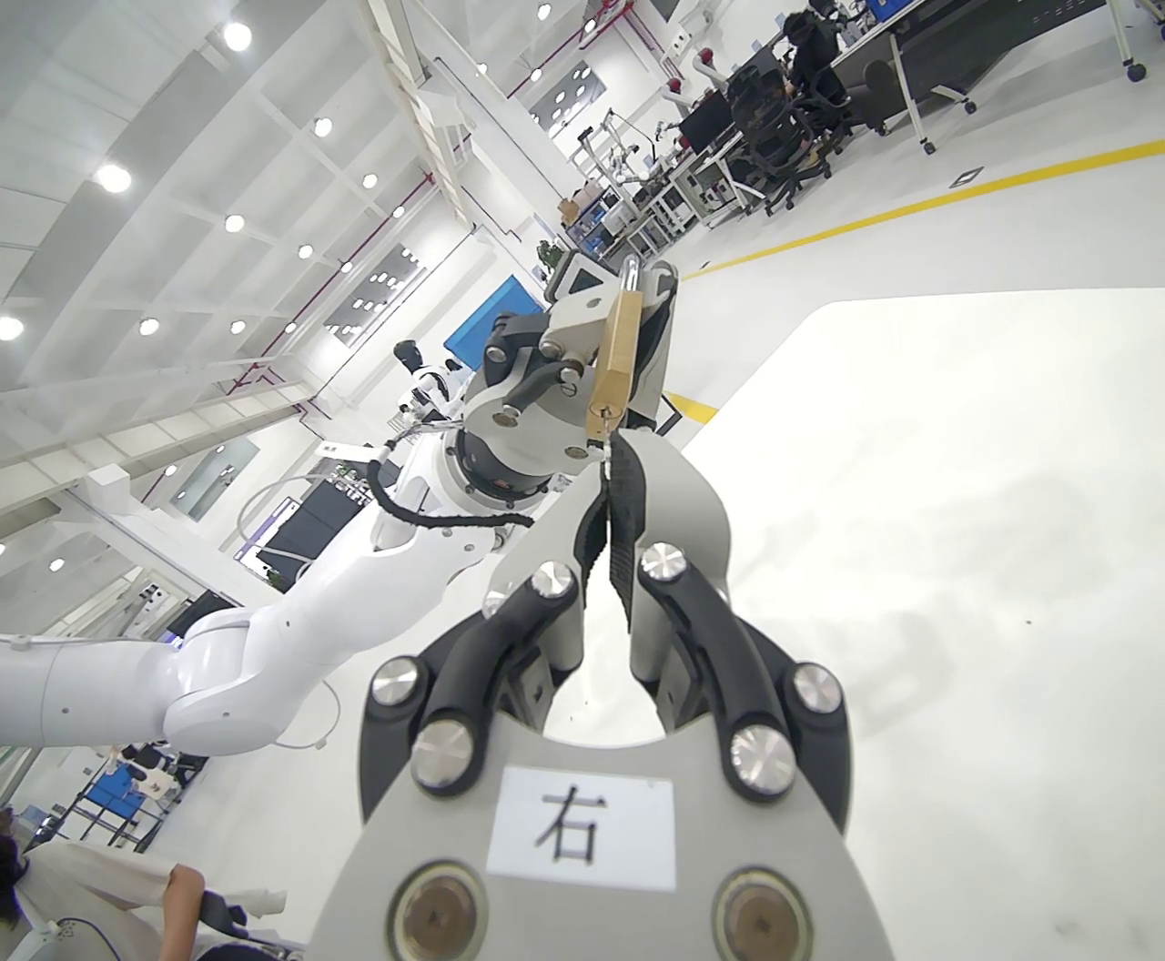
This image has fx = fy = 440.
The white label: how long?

22 mm

